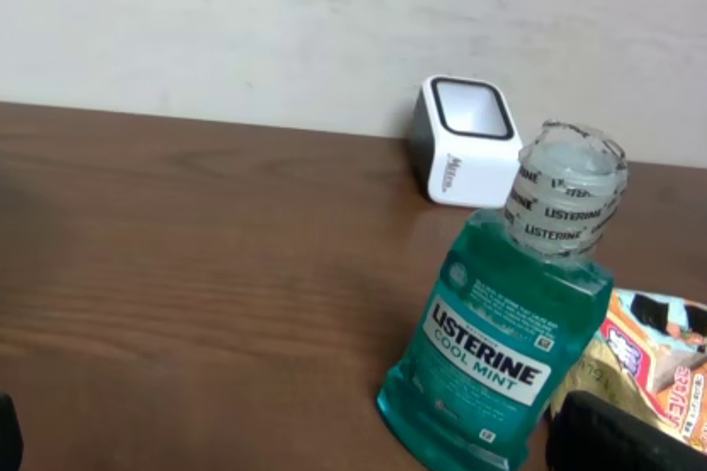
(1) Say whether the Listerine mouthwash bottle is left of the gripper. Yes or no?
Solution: No.
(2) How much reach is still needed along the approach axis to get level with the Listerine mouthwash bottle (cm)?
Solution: 11.3
